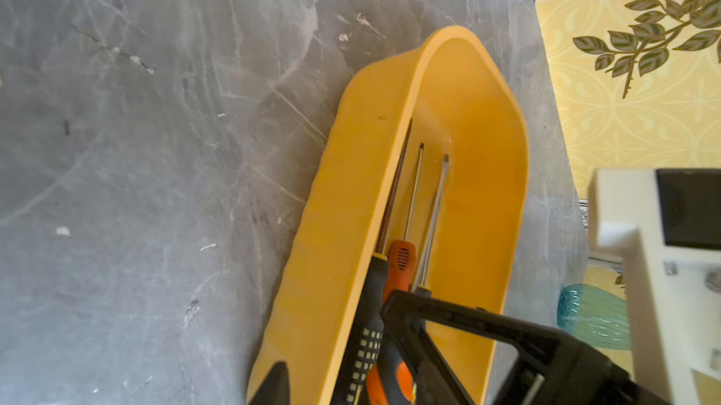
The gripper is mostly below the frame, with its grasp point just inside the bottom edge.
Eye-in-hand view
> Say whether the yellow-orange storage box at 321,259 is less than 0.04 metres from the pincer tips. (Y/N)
N
